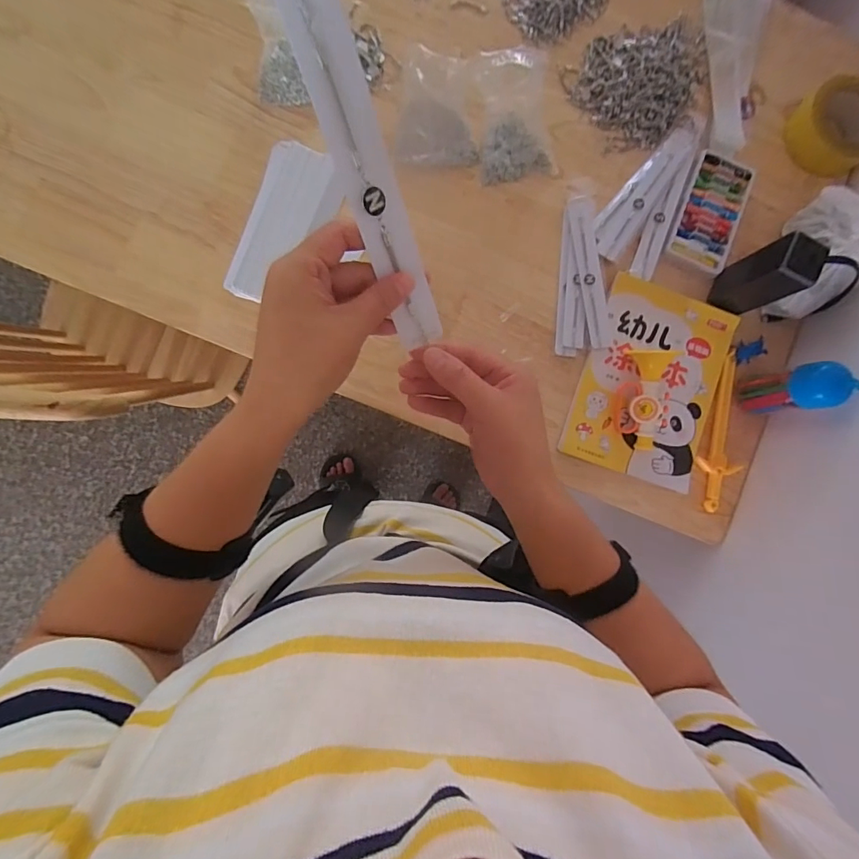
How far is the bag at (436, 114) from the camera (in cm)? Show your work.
Opposite edges: (422, 45), (422, 167)
Real size ≈ 15.7 cm
Size in the image = 167 − 45 = 122 px
Focal length ≈ 460 px
Depth = focal length × real size / size in the image = 460 × 15.7 / 122 = 59.2 cm
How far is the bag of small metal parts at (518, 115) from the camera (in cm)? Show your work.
Opposite edges: (508, 48), (517, 180)
Real size ≈ 17.2 cm
Size in the image = √((517 − 508)² + (180 − 48)²) = 132 px
Depth = focal length × real size / size in the image = 460 × 17.2 / 132 = 59.9 cm
